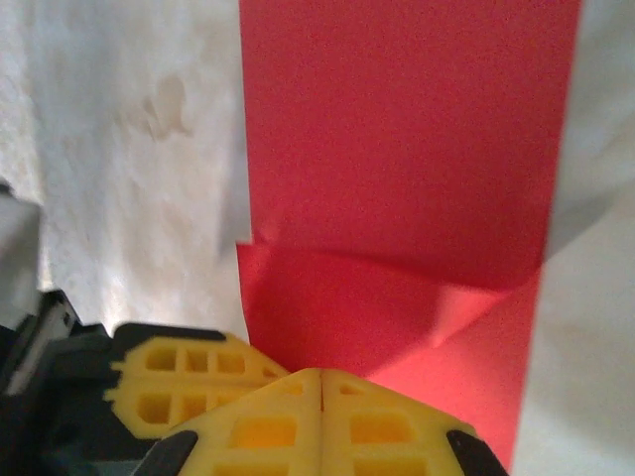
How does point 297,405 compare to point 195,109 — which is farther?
point 195,109

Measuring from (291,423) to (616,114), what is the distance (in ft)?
0.269

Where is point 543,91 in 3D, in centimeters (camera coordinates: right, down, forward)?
(4.6, -3.1, 7.8)

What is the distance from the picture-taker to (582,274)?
0.262 feet

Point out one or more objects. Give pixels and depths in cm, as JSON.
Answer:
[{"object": "paper", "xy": [407, 139], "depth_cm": 10.0}]

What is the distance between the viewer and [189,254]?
0.188 meters

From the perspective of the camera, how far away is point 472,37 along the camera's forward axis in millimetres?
85

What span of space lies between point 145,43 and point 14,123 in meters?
0.277

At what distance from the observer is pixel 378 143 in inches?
4.17

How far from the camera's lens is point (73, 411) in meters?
0.113

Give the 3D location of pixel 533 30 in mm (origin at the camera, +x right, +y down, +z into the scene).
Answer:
(43, -42, 77)

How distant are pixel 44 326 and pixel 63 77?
7.55 inches

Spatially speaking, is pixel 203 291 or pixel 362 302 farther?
pixel 203 291

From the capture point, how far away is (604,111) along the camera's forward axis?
0.072m

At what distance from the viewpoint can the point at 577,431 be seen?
8.6 cm

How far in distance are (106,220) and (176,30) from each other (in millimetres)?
142

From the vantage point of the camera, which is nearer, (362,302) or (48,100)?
(362,302)

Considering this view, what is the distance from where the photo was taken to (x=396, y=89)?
3.92 inches
